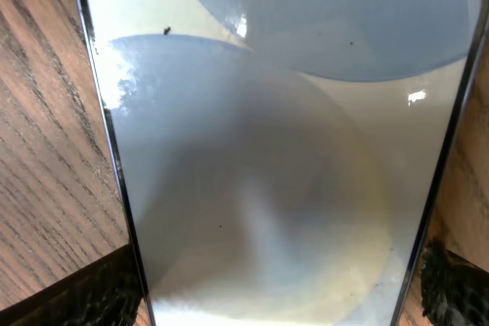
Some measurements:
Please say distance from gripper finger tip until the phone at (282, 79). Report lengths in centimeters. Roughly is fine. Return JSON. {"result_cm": 5}
